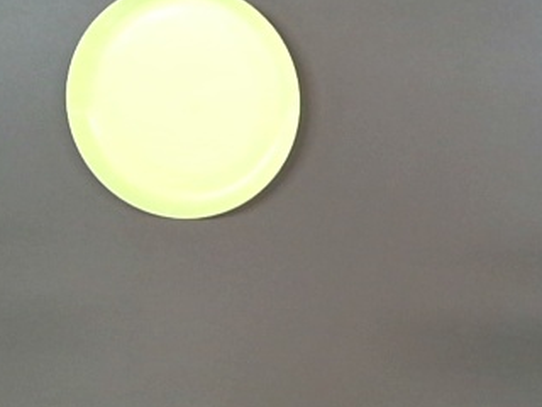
(1) Would the spot at pixel (x=354, y=397) be more than 300 mm from the camera in this shot?
Solution: Yep
(2) Give a pixel on the yellow plate, and its distance along the optical axis in millimeters. (Use "absent" if it's out of view.)
Solution: (x=183, y=100), 533 mm
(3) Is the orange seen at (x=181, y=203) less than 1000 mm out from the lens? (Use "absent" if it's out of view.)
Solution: absent
